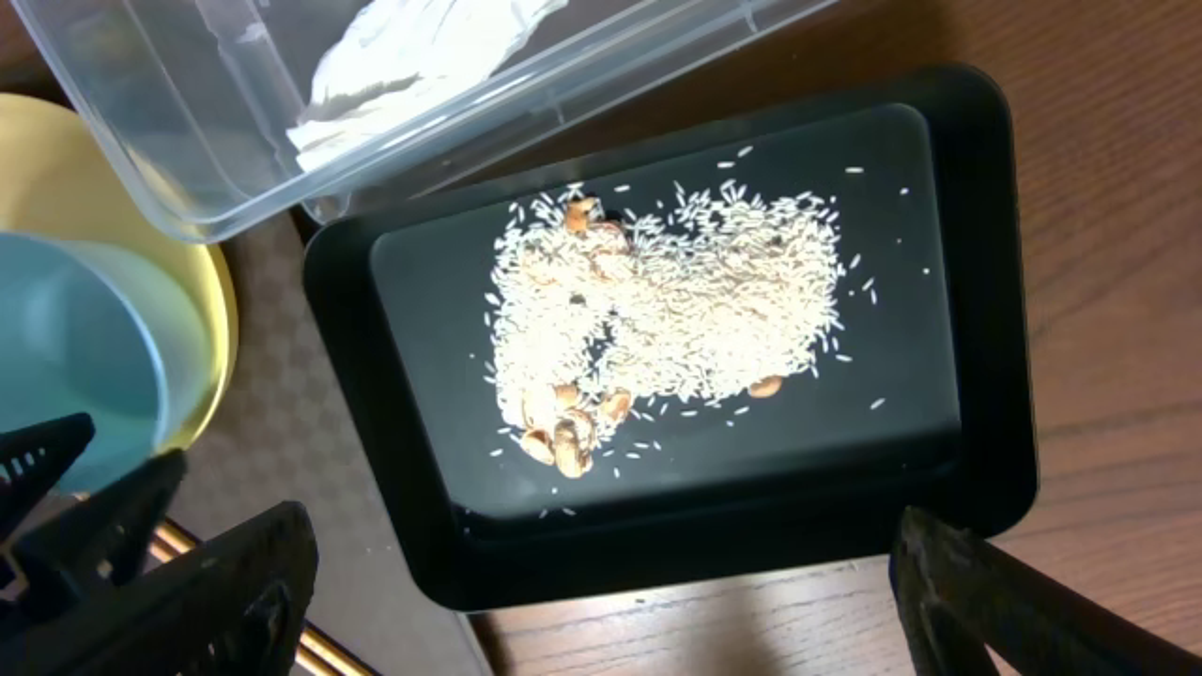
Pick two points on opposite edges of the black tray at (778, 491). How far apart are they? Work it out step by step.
True size ≈ 27.4 cm
Opposite edges: (364, 448), (1021, 287)
Apparent size = √((1021 - 364)² + (448 - 287)²) = 676 px
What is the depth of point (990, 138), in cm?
21.4
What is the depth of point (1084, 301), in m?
0.26
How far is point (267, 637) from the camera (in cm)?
8.3
